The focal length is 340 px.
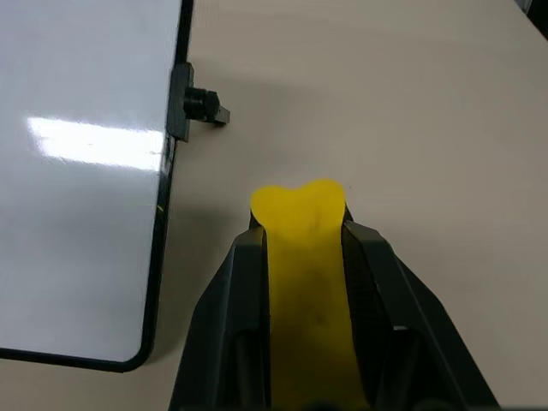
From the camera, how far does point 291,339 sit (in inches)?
3.35

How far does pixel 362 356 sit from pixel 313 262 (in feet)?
0.086

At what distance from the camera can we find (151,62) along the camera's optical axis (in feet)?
0.403

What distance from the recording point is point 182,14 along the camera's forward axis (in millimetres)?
123

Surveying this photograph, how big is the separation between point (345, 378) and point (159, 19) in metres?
0.130

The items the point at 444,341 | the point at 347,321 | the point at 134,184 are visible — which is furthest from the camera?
the point at 134,184

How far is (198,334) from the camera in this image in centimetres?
6.3

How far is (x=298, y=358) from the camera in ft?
0.274

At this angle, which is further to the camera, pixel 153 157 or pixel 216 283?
pixel 153 157

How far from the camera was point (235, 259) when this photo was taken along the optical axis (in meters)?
0.075

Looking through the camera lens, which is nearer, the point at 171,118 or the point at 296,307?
the point at 296,307

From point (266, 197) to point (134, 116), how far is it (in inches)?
2.34

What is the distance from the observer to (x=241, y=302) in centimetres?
6.5

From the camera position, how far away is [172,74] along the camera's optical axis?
12.3 centimetres

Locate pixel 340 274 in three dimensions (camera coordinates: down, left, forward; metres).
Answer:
(0.019, -0.019, 0.091)

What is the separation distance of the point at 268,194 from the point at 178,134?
4.3cm

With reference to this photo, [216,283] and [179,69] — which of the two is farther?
[179,69]

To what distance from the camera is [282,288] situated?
3.56 inches

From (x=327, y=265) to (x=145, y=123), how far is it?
0.082 m

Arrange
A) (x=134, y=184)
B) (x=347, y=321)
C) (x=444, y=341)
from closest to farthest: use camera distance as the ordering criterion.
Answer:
(x=444, y=341)
(x=347, y=321)
(x=134, y=184)

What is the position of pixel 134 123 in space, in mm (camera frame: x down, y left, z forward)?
(-29, 48, 123)

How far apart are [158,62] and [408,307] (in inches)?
4.46

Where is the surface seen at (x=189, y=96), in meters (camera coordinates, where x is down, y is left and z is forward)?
(-0.039, 0.029, 0.124)
